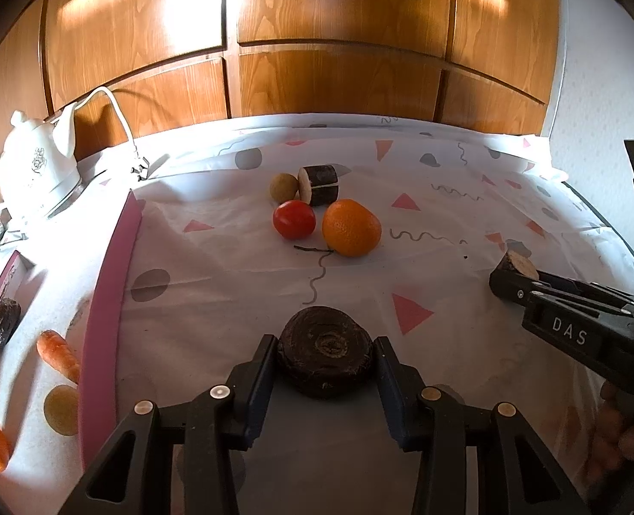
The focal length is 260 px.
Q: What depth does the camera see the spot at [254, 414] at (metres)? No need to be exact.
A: 0.07 metres
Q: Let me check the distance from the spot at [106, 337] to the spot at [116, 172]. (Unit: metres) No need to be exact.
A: 0.35 metres
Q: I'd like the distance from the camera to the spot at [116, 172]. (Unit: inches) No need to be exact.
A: 12 inches
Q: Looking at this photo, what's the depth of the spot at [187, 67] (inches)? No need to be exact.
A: 12 inches
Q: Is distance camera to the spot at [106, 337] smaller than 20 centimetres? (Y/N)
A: Y
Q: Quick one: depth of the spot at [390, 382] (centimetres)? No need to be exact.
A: 8 centimetres
